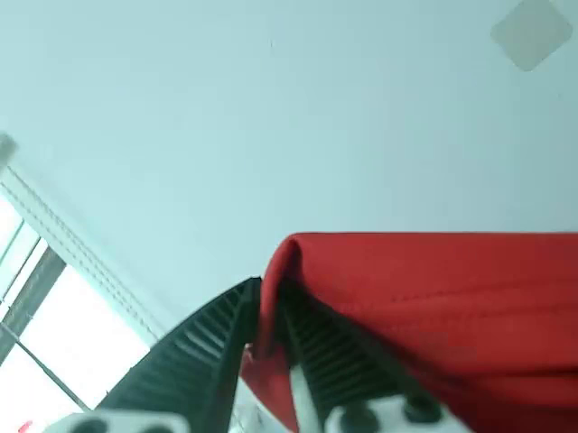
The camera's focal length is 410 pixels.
From the viewpoint of this photo, the point at [324, 104] is 49.0 cm away.
As the crow flies, the point at [430, 407] to the point at [160, 27] is 56.0 cm.
From where the picture was taken, the point at [473, 81] is about 43.2 cm away.
The 3D distance between the point at [270, 47] and the point at [80, 124] comes to 31.1 cm.
The range from the camera to the point at [270, 47] is 49.3 cm.
